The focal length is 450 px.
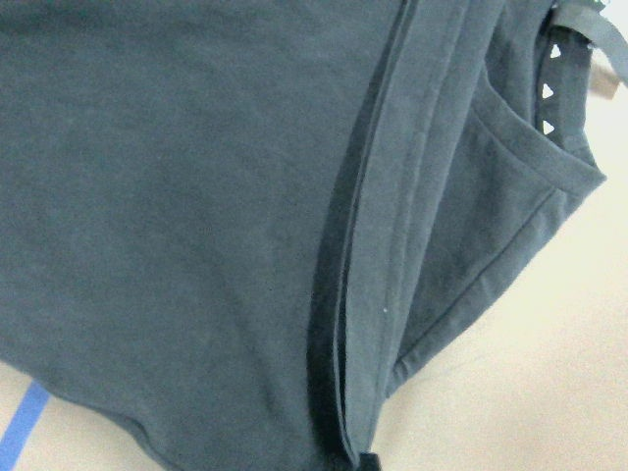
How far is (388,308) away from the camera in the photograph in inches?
7.50

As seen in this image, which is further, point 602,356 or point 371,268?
point 602,356

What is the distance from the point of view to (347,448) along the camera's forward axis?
0.185 meters

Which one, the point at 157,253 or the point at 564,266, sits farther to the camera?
the point at 564,266

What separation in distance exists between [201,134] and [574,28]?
0.183 m

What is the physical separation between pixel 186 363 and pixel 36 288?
0.070 m

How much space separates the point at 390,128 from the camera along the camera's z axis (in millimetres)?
199

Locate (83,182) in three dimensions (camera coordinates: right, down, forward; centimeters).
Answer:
(-10.2, -2.3, 20.0)

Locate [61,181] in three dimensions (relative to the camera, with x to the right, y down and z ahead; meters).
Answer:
(-0.111, -0.023, 0.199)

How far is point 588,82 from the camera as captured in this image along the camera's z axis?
0.219 metres

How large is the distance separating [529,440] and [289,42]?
21.7 centimetres

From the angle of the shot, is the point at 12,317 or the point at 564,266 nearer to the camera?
the point at 12,317

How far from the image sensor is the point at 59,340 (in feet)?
0.608

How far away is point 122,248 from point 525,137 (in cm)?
18.7

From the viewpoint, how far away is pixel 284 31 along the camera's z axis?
0.692 feet

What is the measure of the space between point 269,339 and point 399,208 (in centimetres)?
7.9

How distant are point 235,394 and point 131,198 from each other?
96 mm

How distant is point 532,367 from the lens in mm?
215

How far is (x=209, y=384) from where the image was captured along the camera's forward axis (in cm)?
18.7

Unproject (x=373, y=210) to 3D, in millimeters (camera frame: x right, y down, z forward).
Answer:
(25, -10, 197)

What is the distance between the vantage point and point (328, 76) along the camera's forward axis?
0.685 ft
